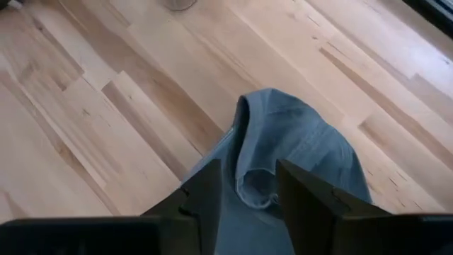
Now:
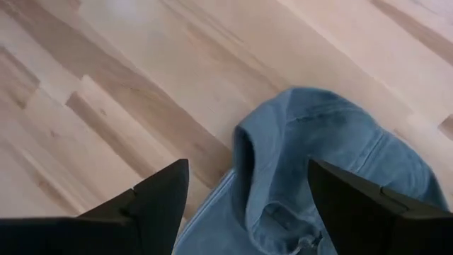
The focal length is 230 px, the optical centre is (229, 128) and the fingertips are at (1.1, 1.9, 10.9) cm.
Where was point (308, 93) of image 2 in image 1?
[281, 95]
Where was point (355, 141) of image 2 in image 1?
[308, 125]
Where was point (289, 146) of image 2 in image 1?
[267, 128]
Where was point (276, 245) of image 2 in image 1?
[253, 199]
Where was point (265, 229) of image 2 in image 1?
[247, 188]
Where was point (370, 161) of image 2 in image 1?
[317, 137]
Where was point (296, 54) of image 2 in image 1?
[274, 73]
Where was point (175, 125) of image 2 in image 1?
[186, 110]
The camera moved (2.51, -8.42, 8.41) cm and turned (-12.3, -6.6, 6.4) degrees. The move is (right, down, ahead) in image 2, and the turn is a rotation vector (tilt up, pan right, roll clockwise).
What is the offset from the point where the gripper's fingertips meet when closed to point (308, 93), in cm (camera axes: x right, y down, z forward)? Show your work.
Match in image 1: (281, 95)
Lens distortion: small
Corrected for the turn = (281, 95) rotated by (12.3, 6.6, -6.4) degrees = (307, 32)
Disparity in y = 32 - 93 = -61 px
Pixels from centre = 32 - 128 = -96 px
Depth = (focal length * move down - pixels from centre * move ahead) / disparity = (230 * (-8.42) - (-96) * 8.41) / (-61) = (-1936.6 - (-807.36)) / (-61) = -1129.24 / (-61) = 18.5 cm
Right of the camera = (x - centre x) * depth / focal length = (308 - 229) * 18.5 / 230 = 6.4 cm
Down from the camera = (y - centre y) * depth / focal length = (93 - 128) * 18.5 / 230 = -2.8 cm
From the fingertips = (right, down, depth) - fingertips = (6.4, -2.8, 18.5) - (1.1, 1.9, 10.9) = (5.3, -4.7, 7.6) cm
If I closed now, would that point be between the fingertips? no
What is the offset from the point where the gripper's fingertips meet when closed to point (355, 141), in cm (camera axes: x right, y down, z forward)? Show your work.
Match in image 1: (308, 125)
Lens distortion: small
Corrected for the turn = (308, 125) rotated by (12.3, 6.6, -6.4) degrees = (338, 62)
Disparity in y = 62 - 141 = -79 px
Pixels from centre = 62 - 128 = -66 px
Depth = (focal length * move down - pixels from centre * move ahead) / disparity = (230 * (-8.42) - (-66) * 8.41) / (-79) = (-1936.6 - (-555.06)) / (-79) = -1381.54 / (-79) = 17.5 cm
Right of the camera = (x - centre x) * depth / focal length = (355 - 229) * 17.5 / 230 = 9.6 cm
Down from the camera = (y - centre y) * depth / focal length = (141 - 128) * 17.5 / 230 = 1.0 cm
From the fingertips = (right, down, depth) - fingertips = (9.6, 1.0, 17.5) - (1.1, 1.9, 10.9) = (8.5, -0.9, 6.6) cm
If I closed now, would that point be between the fingertips? no
